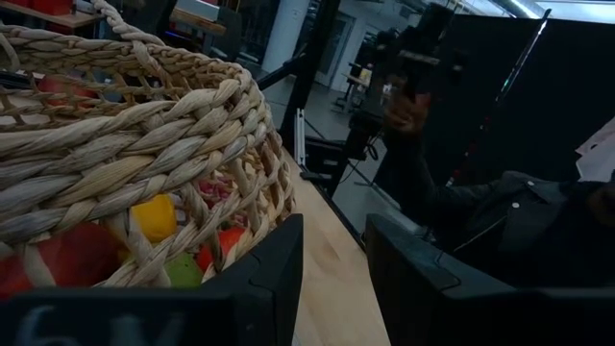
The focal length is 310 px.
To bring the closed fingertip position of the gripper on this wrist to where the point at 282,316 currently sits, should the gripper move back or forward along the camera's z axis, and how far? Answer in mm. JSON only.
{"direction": "back", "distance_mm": 44}

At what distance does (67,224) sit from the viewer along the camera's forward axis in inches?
3.21

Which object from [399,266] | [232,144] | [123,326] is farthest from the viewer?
[232,144]

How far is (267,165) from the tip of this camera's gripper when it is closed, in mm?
59

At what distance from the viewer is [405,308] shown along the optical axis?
0.07 metres

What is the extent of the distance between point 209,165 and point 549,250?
576mm

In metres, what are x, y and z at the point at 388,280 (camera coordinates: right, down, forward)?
(0.021, 0.028, 0.084)

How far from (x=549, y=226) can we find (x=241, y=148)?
57.1 centimetres

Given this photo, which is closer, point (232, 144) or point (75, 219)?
point (75, 219)

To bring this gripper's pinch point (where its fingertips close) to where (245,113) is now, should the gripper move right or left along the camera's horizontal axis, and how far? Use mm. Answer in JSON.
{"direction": "left", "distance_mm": 36}

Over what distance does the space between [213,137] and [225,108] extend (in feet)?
0.05

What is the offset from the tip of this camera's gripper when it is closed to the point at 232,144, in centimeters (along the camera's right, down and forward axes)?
(-3.9, -3.1, 0.7)

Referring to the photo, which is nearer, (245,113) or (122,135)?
(122,135)

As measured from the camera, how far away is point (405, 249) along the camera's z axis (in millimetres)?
77

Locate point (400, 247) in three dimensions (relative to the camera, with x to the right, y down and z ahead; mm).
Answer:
(23, 18, 78)

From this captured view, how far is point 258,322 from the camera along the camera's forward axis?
0.148ft

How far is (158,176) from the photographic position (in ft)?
0.31

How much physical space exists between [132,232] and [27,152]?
1.28 inches

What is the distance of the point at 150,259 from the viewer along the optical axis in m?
0.09

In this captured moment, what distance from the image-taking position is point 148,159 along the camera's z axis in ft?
0.30

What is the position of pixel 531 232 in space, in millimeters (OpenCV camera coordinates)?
(366, 92, 508)

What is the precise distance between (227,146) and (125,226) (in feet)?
0.14

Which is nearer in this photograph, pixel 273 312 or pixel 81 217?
pixel 273 312

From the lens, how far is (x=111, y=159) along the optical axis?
8.7 cm

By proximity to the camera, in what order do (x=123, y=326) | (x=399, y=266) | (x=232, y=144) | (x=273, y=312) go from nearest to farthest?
1. (x=123, y=326)
2. (x=273, y=312)
3. (x=399, y=266)
4. (x=232, y=144)

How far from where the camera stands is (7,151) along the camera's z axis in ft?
0.24
